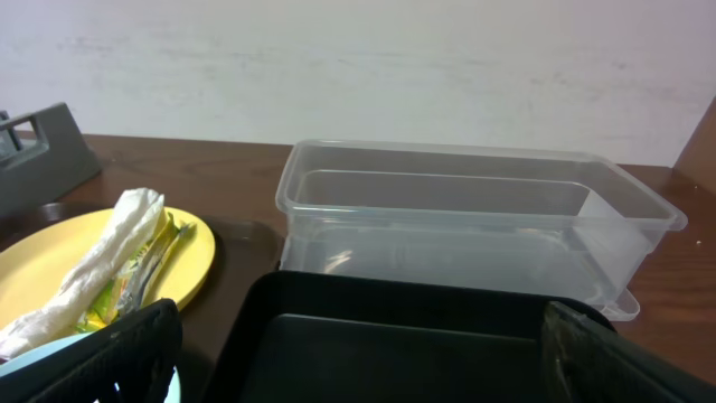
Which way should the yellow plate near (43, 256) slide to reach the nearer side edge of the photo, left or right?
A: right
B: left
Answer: B
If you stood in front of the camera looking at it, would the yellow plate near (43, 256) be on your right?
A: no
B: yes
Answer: B
